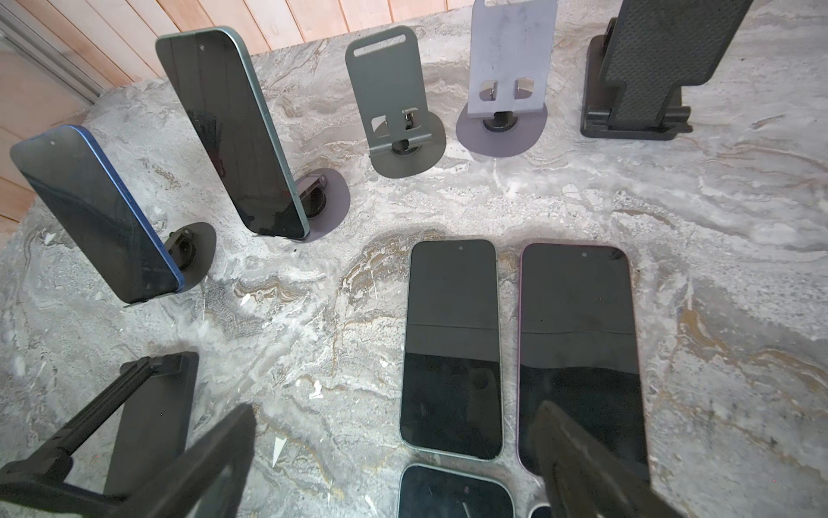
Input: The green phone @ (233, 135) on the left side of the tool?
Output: Yes.
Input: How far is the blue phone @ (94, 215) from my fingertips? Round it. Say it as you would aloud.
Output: Thirty-two centimetres.
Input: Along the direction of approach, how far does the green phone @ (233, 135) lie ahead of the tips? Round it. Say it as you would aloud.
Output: Seventeen centimetres.
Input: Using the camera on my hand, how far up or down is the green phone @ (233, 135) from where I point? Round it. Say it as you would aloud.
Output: Up: seven centimetres.
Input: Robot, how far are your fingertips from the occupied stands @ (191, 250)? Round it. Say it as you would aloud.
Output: Thirty-four centimetres.
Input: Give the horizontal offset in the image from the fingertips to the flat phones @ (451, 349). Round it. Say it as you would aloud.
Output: Right: four centimetres.
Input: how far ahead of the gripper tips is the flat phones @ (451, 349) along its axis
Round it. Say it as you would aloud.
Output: Eleven centimetres.
